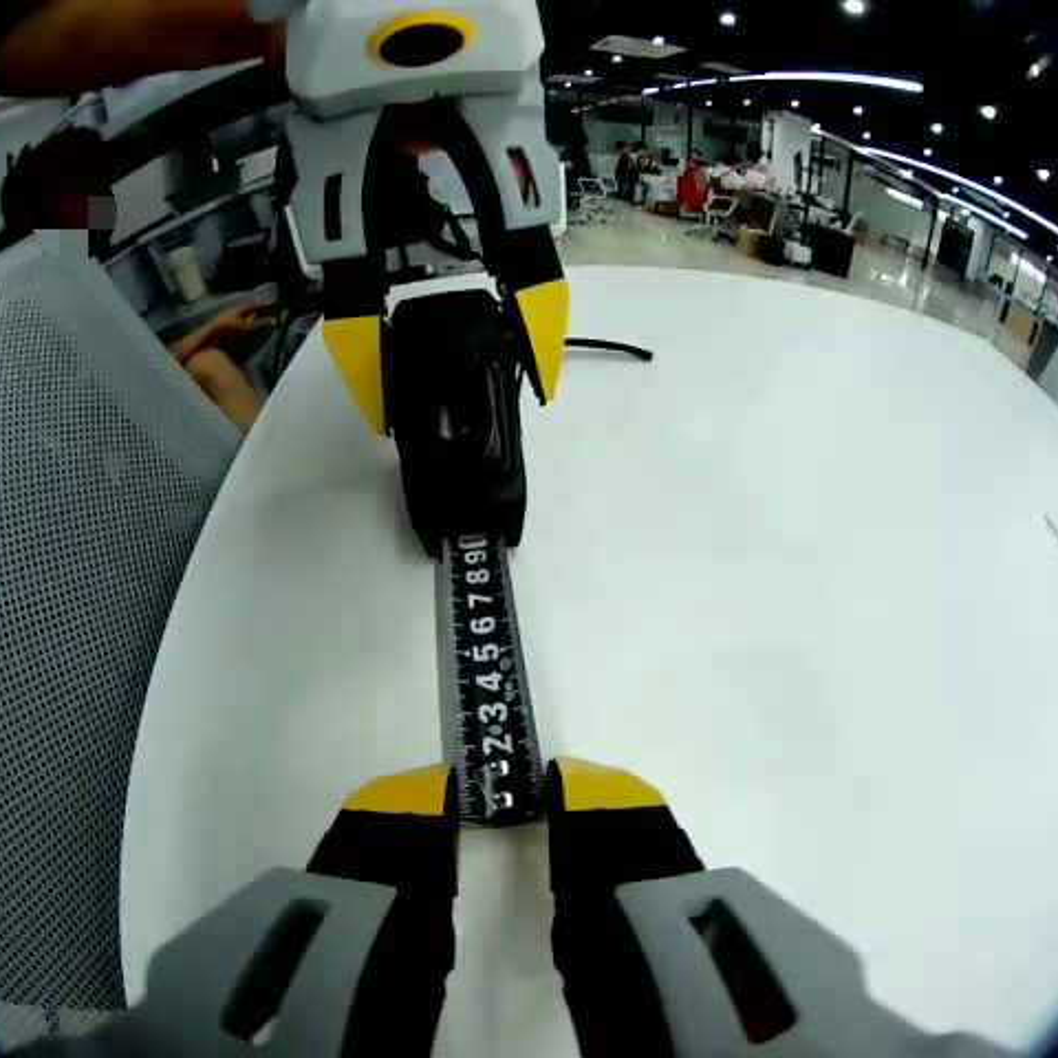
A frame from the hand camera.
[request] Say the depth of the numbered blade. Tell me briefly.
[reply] Measured from the camera, the numbered blade is 0.117 metres away.
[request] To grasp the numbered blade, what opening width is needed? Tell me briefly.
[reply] For the numbered blade, the width is 0.024 metres.
